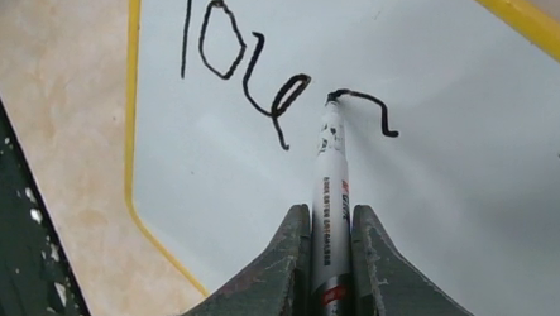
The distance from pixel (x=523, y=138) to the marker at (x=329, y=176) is 2.3 inches.
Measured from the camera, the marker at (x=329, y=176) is 5.9 inches away.
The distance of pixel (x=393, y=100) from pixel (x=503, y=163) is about 1.6 inches.
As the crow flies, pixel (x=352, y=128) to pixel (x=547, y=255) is 3.1 inches.
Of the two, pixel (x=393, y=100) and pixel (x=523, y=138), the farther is pixel (x=393, y=100).
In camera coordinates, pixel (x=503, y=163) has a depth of 6.3 inches.
